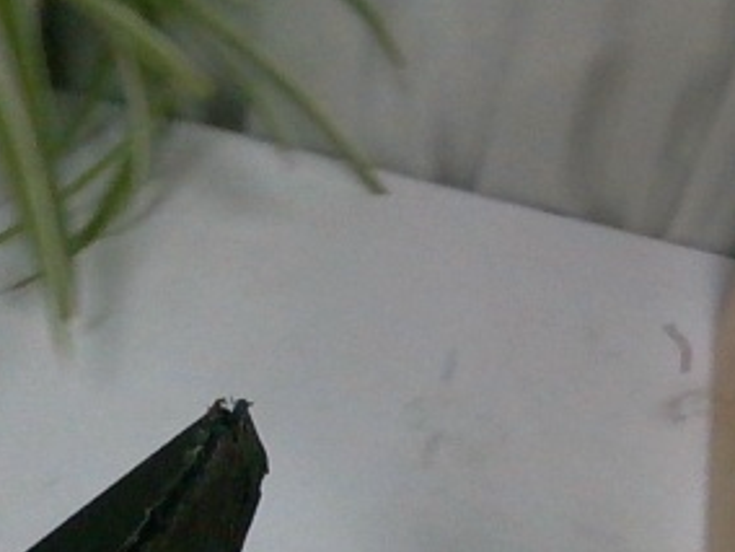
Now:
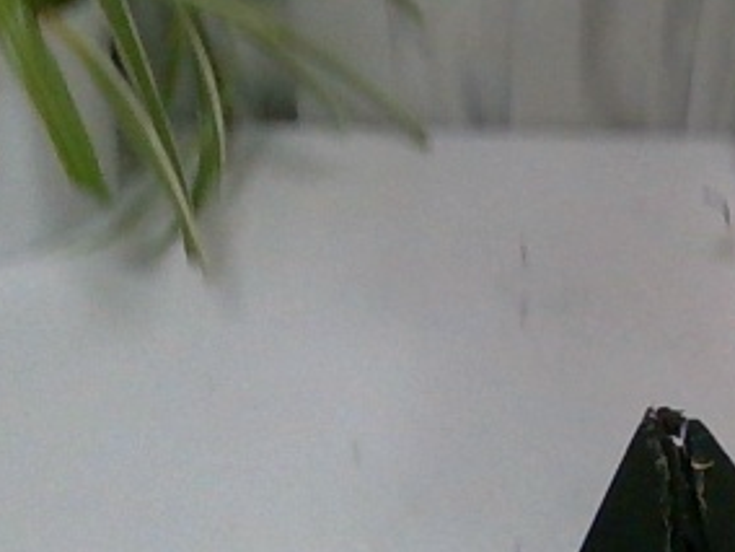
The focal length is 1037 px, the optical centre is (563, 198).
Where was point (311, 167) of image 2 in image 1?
[244, 192]
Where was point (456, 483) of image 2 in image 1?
out of view
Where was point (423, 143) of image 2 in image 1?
[375, 192]
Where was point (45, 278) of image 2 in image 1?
out of view
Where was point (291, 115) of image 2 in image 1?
[238, 127]
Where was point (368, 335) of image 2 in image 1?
hidden
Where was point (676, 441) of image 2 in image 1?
on the gripper
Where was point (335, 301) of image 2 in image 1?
[222, 386]
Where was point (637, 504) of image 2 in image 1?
on the gripper
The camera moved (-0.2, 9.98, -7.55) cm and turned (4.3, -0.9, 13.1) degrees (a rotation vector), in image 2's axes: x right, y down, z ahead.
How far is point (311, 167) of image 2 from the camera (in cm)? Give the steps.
Same point in image 1: (244, 192)
Lens distortion: small
With the camera's turn undone = (244, 192) rotated by (-4.3, 0.9, -13.1) degrees = (276, 340)
Parallax in y = 340 - 167 = 173 px
Pixels from centre = 340 - 198 = 142 px
Depth = (focal length · move down - pixels from centre · move ahead) / parallax = (1037 · 9.98 - 142 · (-7.55)) / 173 = (10349.26 - (-1072.1)) / 173 = 11421.36 / 173 = 66.0 cm
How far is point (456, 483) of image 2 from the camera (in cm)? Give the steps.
Same point in image 1: out of view, so can't triangulate
Depth ≈ 44.2 cm
